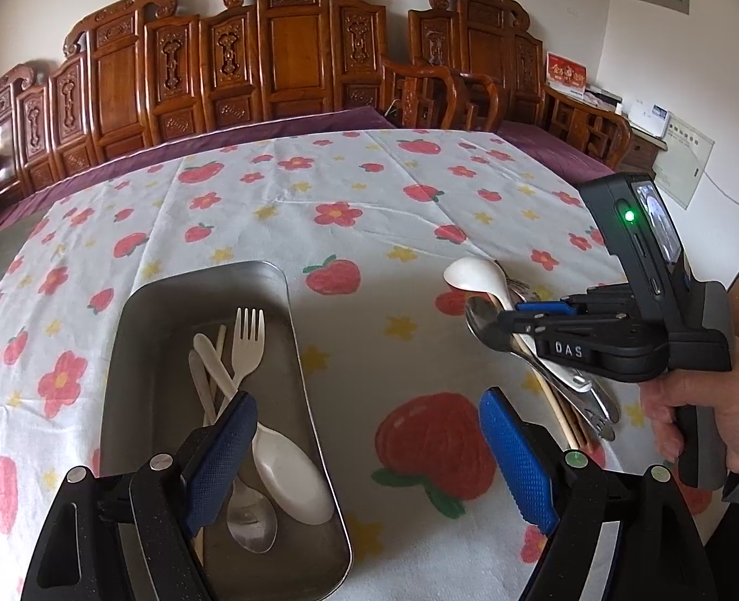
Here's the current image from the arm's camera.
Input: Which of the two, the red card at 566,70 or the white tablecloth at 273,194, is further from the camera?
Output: I think the red card.
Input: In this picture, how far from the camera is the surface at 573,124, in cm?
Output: About 109.0 centimeters.
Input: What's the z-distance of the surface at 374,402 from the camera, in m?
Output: I'd say 0.211 meters.
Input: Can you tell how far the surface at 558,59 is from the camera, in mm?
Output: The surface at 558,59 sits about 1123 millimeters away.
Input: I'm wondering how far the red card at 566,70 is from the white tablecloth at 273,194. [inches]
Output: That's roughly 67.3 inches.
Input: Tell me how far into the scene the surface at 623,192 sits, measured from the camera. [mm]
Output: 114 millimeters or so.
